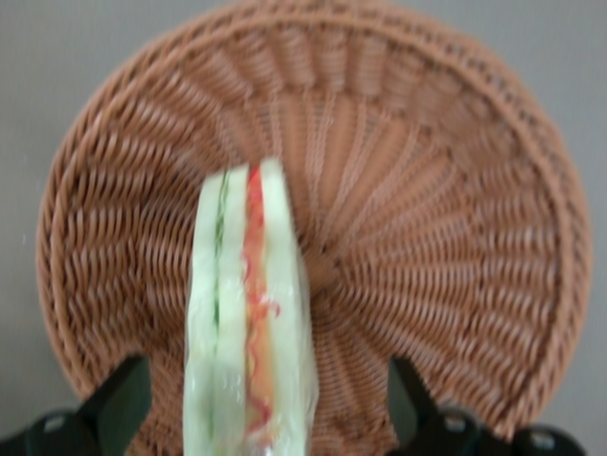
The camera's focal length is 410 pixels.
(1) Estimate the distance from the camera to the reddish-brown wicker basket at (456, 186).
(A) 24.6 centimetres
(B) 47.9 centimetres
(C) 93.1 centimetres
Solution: A
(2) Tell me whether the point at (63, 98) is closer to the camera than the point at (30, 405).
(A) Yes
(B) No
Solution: A
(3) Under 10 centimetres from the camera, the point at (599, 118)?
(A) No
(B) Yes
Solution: A
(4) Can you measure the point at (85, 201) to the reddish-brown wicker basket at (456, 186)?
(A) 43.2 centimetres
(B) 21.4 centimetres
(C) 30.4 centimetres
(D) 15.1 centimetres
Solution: B
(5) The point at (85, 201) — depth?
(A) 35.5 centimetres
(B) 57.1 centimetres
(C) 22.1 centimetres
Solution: C
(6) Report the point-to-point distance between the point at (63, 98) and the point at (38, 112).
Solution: 1.9 centimetres
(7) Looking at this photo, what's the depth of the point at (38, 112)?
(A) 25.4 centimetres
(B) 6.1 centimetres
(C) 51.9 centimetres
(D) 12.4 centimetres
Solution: A
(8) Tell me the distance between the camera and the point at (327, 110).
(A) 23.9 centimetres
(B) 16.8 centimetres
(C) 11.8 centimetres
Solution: A
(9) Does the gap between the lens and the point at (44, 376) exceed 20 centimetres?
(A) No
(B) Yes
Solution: B
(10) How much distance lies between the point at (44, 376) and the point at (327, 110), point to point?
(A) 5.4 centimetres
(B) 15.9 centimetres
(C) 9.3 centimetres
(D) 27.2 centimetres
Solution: D
